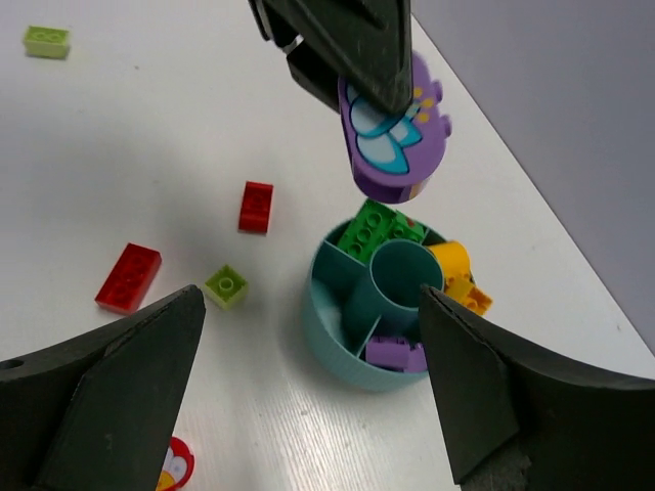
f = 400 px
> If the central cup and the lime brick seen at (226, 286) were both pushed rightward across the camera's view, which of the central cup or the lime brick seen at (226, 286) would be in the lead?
the central cup
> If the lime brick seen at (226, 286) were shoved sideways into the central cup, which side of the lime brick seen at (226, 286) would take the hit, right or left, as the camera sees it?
right
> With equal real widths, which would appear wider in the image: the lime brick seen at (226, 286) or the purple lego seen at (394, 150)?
the purple lego
